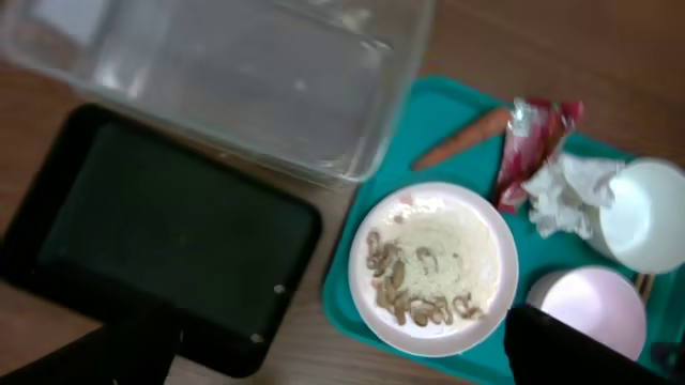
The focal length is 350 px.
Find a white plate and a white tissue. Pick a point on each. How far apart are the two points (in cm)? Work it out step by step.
White plate: pixel (431, 341), depth ≈ 37.9 cm
White tissue: pixel (567, 187), depth ≈ 36.0 cm
Offset in the image plane ≈ 21.7 cm
Depth offset = 37.9 - 36.0 = 1.9 cm
Straight-line distance = √(offset in the image plane² + depth offset²) = √(21.7² + 1.9²) = 21.8 cm
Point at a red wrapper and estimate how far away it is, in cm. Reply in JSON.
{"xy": [541, 127], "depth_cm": 38.3}
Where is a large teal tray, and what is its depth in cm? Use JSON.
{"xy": [445, 105], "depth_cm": 40.1}
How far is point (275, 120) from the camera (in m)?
0.38
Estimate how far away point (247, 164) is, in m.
0.38
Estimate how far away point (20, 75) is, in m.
0.36
